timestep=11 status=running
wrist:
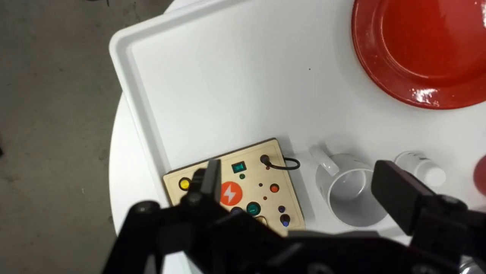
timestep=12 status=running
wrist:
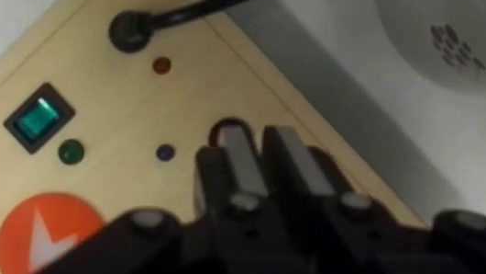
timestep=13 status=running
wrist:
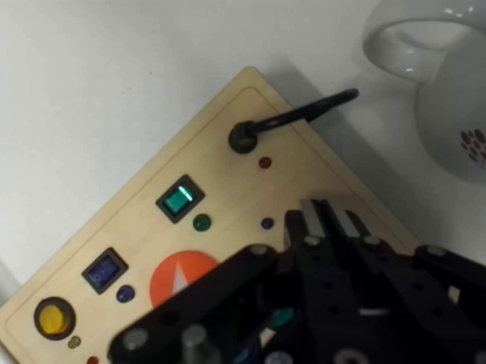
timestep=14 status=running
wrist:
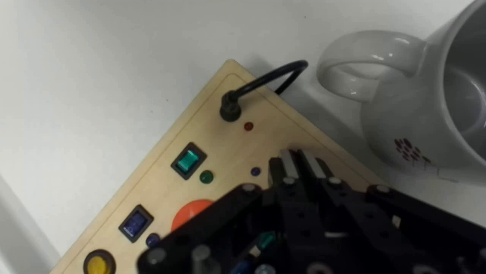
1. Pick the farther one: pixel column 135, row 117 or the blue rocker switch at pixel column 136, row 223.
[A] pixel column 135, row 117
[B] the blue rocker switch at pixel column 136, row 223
A
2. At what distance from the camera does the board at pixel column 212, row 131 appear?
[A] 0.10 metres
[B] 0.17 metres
B
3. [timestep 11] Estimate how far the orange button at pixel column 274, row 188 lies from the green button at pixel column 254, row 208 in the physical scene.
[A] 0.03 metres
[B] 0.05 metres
B
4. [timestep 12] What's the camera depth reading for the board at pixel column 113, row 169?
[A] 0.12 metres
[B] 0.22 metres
B
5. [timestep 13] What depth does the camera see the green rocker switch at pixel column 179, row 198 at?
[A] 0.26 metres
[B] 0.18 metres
B
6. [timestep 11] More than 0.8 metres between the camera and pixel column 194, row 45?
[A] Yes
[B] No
B
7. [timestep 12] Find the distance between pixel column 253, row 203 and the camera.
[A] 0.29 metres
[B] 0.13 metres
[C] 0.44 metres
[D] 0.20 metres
B
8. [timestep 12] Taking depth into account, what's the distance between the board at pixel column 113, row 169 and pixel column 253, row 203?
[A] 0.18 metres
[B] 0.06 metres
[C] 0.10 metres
C
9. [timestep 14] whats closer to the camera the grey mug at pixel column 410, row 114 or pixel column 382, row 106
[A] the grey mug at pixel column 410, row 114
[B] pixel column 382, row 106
A
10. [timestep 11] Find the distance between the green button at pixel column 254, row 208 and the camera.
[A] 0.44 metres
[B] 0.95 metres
A
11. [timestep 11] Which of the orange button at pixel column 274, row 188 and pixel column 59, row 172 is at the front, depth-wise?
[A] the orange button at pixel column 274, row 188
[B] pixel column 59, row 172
A
